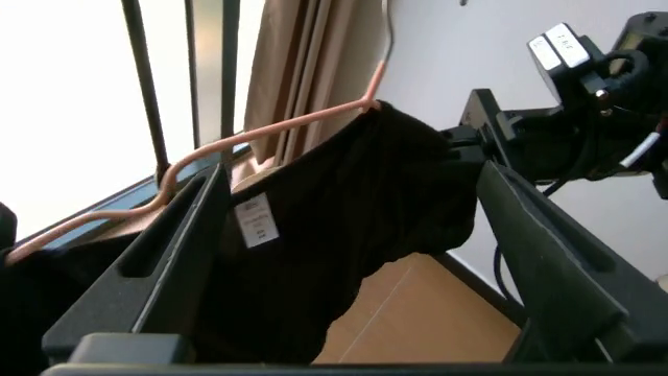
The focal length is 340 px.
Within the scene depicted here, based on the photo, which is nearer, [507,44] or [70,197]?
[507,44]

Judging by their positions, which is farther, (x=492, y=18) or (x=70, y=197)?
(x=70, y=197)

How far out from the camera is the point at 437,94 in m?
1.20

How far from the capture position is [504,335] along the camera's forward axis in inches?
56.08

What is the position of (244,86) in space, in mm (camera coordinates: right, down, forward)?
(-368, -438, 1448)

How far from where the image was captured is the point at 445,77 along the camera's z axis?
3.781 ft

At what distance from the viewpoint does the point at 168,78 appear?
4.389 ft

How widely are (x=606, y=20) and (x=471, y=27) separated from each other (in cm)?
33.0

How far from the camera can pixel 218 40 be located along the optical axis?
108.5 centimetres

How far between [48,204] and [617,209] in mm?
1993

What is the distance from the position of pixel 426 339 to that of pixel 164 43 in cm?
149.9

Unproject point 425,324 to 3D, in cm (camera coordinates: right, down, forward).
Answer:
(38.4, 55.2, 138.1)

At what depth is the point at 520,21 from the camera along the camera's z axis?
37.20 inches

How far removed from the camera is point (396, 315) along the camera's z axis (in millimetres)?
1376

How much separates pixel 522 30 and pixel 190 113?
1293 mm

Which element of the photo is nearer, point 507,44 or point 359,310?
point 507,44

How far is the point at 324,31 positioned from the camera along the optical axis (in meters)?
1.16

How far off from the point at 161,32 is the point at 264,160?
0.70m

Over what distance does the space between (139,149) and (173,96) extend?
285mm

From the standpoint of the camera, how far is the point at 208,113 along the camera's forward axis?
1368 millimetres

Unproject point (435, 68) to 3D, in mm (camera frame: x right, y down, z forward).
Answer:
(358, -412, 1160)
